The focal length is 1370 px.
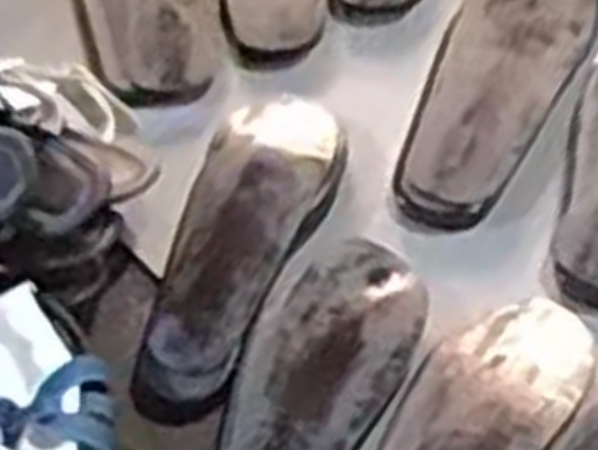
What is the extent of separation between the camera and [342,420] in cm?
84.2

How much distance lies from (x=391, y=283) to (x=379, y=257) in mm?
22

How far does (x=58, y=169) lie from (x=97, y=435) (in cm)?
16.5

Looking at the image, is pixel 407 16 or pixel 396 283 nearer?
pixel 396 283

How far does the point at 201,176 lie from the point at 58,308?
154 millimetres

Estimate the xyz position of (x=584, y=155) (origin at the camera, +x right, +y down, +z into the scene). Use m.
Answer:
(0.197, -0.048, 0.935)

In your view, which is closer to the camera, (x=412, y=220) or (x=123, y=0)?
(x=412, y=220)

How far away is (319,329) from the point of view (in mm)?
878

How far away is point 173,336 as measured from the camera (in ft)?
2.976

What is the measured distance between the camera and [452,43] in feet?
3.304

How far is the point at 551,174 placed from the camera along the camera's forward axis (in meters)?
0.943

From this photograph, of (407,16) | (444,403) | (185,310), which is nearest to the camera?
(444,403)

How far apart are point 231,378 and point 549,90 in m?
0.308

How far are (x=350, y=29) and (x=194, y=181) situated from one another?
18.3 cm

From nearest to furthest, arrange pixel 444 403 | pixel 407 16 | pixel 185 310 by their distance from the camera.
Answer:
1. pixel 444 403
2. pixel 185 310
3. pixel 407 16

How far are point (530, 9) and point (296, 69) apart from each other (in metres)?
0.181

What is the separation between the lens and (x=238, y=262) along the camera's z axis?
0.917 meters

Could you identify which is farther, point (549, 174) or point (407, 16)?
point (407, 16)

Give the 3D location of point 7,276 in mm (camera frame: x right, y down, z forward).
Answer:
(-184, 33, 895)

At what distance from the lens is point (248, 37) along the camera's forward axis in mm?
1049

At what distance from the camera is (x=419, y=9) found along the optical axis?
1041 mm

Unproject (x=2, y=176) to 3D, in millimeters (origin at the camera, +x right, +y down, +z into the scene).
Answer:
(-181, -30, 867)

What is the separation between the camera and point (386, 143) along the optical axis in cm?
96.9
